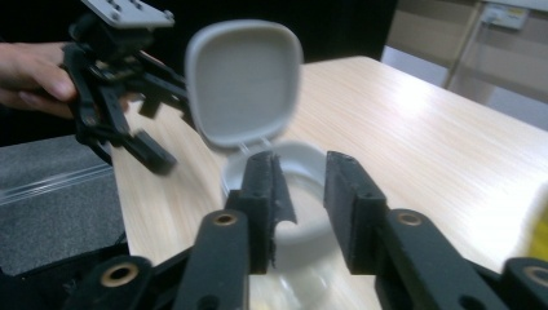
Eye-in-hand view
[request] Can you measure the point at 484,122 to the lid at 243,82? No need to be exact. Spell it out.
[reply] forty-four centimetres
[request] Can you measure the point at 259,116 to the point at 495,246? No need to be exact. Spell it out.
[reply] twenty-five centimetres
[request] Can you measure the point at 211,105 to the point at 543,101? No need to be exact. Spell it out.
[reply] one hundred seventy centimetres
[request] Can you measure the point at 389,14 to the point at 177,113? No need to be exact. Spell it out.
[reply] one hundred thirty-three centimetres
